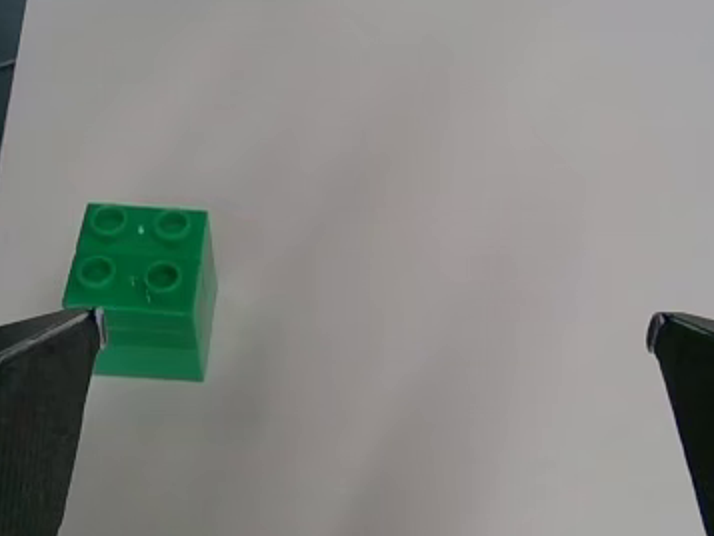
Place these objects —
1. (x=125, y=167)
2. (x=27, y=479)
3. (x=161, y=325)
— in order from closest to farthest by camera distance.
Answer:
1. (x=27, y=479)
2. (x=161, y=325)
3. (x=125, y=167)

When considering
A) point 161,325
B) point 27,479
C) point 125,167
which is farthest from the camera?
point 125,167

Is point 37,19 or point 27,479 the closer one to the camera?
point 27,479

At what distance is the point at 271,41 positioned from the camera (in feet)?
0.98

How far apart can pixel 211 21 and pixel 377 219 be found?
11.6 centimetres

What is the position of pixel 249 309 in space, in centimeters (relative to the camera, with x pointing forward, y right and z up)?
(22.7, -3.1, -1.2)

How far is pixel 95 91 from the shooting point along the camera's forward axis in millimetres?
277

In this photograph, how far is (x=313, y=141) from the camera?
0.27 meters

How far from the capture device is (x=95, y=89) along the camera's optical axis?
0.28 m

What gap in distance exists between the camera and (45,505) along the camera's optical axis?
80mm

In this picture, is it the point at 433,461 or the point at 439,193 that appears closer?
the point at 433,461

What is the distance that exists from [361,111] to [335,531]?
14.9cm

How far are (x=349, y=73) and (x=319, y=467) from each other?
0.15 m

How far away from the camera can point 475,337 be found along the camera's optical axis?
0.23 meters

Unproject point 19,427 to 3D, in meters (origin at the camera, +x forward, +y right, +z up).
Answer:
(0.074, -0.032, -0.015)

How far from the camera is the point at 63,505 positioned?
0.279ft

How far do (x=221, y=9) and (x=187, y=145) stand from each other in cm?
7.5

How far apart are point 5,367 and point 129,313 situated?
0.11m

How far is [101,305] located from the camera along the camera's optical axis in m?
0.18

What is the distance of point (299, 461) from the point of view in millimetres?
201

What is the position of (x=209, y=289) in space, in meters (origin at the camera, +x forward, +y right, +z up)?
(0.208, -0.039, -0.006)

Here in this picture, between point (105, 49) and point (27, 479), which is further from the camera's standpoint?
point (105, 49)
